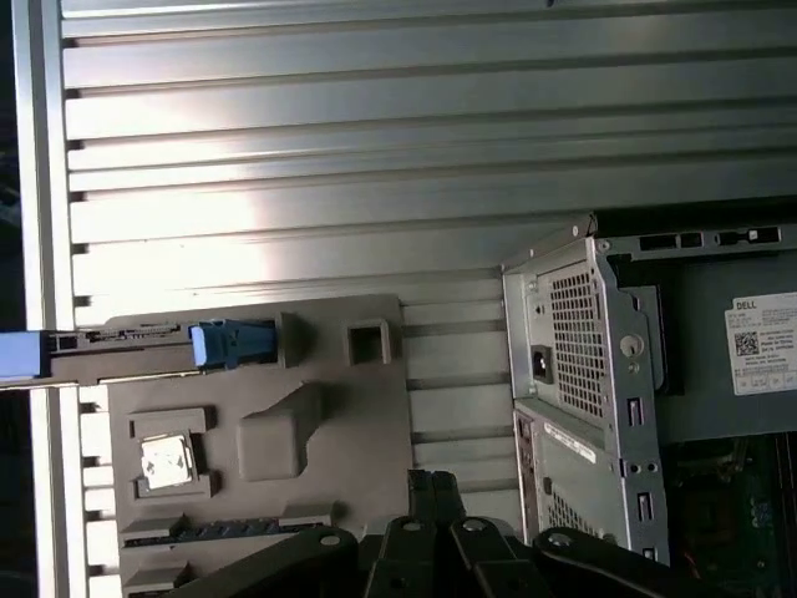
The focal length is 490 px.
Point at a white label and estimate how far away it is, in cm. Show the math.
Pixel: (760, 323)
Endpoints: (759, 295), (768, 391)
Size in the image = sqrt((768 - 759)^2 + (391 - 295)^2) = 96 px
Actual size ≈ 4.2 cm
Distance from the camera = focal length * actual size / size in the image = 490 * 4.2 / 96 = 21.4 cm
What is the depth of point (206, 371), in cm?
21.9
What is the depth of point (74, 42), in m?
0.38
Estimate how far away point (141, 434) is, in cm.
34.8
